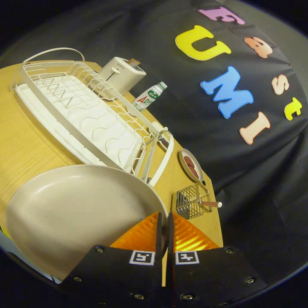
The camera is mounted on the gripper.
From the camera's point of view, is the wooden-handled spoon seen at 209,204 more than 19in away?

Nope

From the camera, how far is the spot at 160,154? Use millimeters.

538mm

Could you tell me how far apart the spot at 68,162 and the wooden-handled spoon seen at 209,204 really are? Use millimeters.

318mm

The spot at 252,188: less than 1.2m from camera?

Yep

